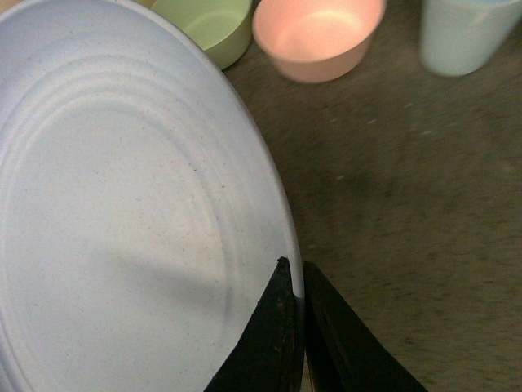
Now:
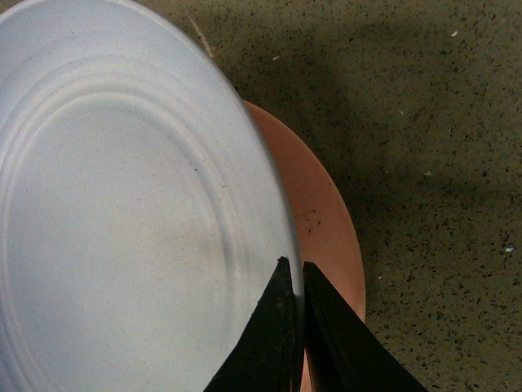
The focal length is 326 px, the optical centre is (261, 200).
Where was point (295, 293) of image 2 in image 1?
on the gripper
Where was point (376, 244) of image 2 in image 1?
hidden
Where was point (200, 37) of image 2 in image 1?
hidden
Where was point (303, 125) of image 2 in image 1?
hidden
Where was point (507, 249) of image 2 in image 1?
hidden
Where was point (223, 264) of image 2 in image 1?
moved
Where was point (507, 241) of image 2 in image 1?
hidden
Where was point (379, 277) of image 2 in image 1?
hidden
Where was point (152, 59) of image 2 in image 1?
moved
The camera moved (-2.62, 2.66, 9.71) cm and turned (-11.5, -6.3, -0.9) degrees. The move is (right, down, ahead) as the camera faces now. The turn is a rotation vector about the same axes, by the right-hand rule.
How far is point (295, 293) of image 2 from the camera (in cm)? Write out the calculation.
Same point in image 1: it moves with the camera, so can't triangulate
Depth by eye: about 8.3 cm
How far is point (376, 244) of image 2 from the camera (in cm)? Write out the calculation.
Same point in image 1: hidden, so can't triangulate
Depth by eye: about 17.1 cm
